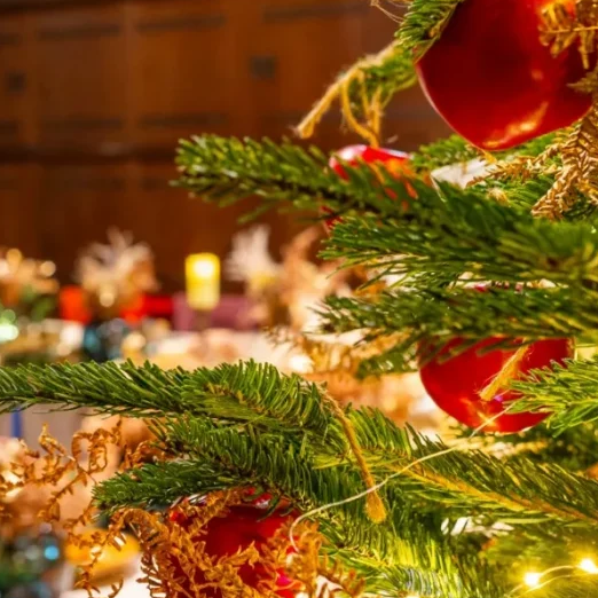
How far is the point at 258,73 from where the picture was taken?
17.2 feet

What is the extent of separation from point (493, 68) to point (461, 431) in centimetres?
29

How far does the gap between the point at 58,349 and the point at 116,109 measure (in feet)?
10.9

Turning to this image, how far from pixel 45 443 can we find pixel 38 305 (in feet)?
8.43

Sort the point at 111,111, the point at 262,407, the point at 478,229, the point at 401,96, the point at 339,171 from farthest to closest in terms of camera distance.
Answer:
the point at 111,111
the point at 401,96
the point at 339,171
the point at 262,407
the point at 478,229

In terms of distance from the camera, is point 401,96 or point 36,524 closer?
point 36,524

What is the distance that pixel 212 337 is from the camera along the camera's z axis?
2623 millimetres

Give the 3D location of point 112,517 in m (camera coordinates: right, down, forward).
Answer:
(-0.09, 0.10, 0.42)

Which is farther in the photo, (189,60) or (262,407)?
(189,60)

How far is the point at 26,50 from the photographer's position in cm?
588

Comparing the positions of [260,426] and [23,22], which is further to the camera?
[23,22]

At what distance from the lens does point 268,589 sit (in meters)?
0.41

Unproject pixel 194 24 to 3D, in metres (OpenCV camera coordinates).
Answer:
(-0.64, -1.68, 5.37)

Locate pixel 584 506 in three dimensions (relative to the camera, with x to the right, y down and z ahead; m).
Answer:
(0.14, 0.10, 0.43)

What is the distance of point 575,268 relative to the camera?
0.25 metres

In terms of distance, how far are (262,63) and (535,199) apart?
5031 millimetres

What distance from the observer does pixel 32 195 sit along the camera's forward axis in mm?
5943

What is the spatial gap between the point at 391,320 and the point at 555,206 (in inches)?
3.6

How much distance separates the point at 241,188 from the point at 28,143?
6.04m

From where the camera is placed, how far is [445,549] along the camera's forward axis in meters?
0.45

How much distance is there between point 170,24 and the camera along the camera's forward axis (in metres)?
5.43

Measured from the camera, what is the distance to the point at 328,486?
16.1 inches

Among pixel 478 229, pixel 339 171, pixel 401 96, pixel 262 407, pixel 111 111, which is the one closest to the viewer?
pixel 478 229
